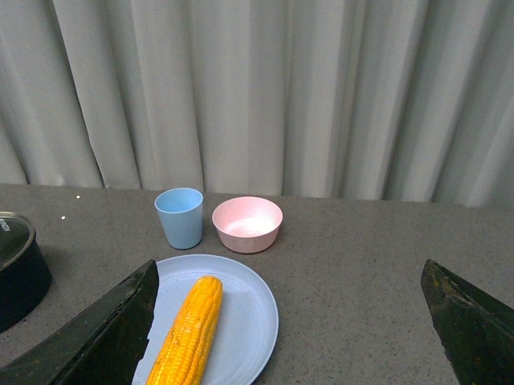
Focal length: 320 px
Input: What would it take, sideways and vertically, for the arm to point at the corn seen at (x=179, y=365)?
Output: left by 84 millimetres, then down by 226 millimetres
Input: Left or right of the claw is the blue plate seen at (x=245, y=338)?
Output: left
Input: From the wrist camera's point of view, how high or low is the blue plate seen at (x=245, y=338) relative to the gripper's aim?
Output: down by 274 millimetres
